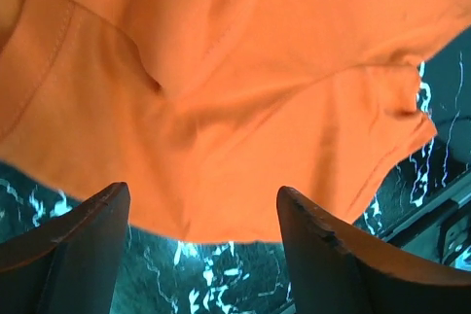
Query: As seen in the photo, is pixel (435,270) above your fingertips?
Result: No.
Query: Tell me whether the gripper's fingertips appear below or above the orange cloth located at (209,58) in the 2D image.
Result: Below.
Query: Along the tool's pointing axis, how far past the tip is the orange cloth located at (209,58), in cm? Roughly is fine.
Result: 7 centimeters.
